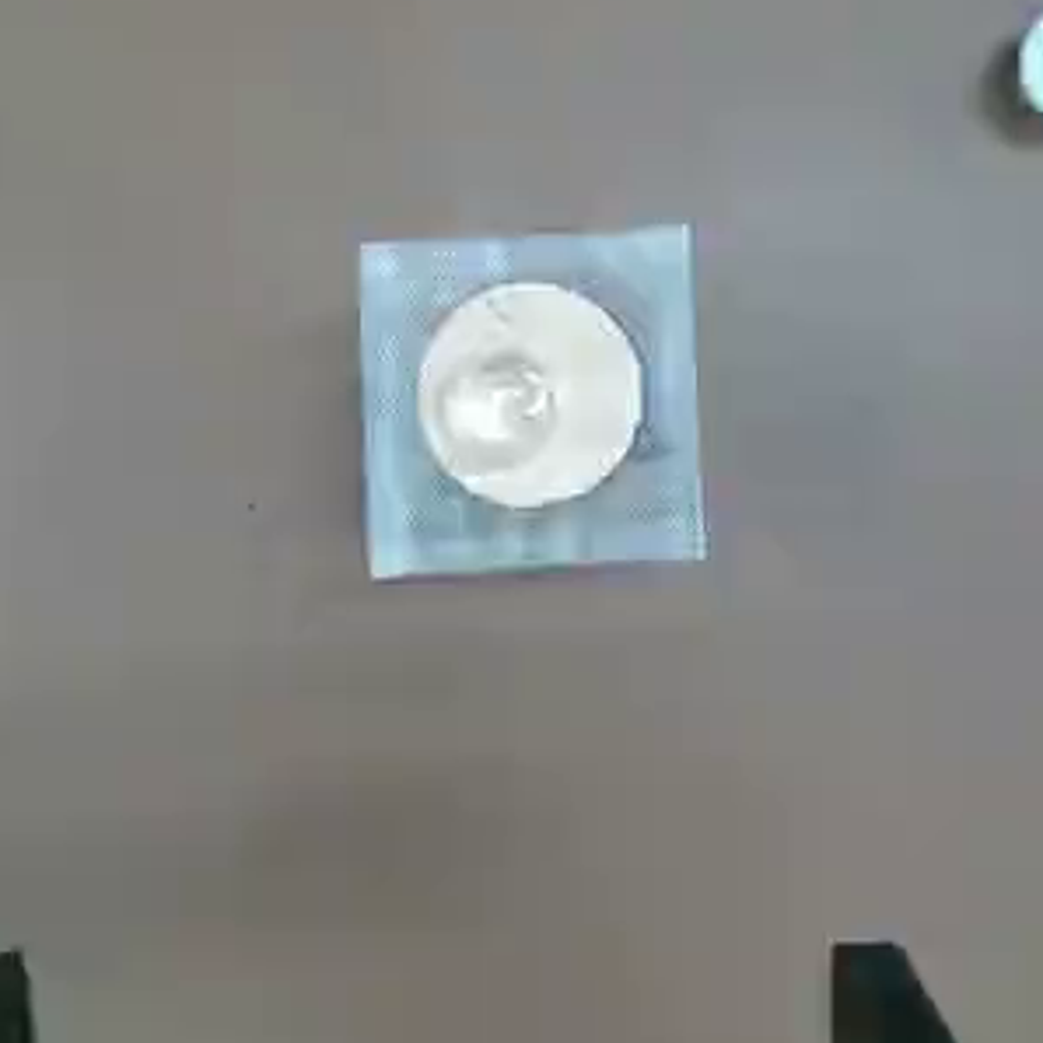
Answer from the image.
- Teleop here, how wide is the round tan disc at (533, 390) so I can set the jaws (meters)? Just the number.
= 0.083
